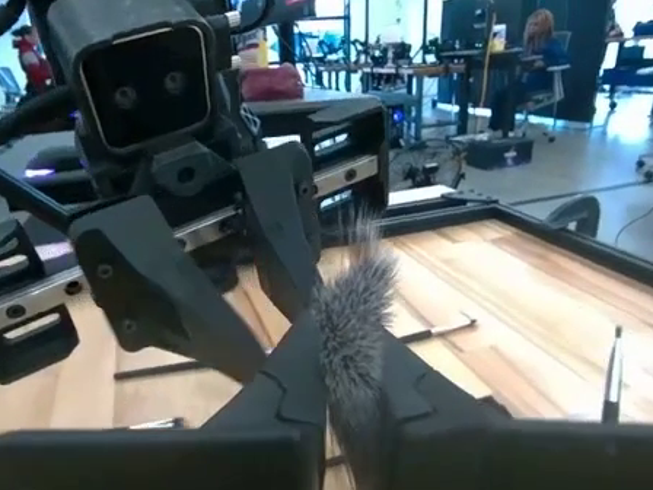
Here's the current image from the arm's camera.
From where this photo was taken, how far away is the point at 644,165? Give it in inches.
151.8 in
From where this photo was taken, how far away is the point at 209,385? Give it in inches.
14.5 in
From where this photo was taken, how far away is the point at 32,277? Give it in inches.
6.3 in
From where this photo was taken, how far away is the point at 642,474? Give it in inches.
1.5 in
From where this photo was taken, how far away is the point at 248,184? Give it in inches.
6.5 in
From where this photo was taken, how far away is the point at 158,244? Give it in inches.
5.9 in
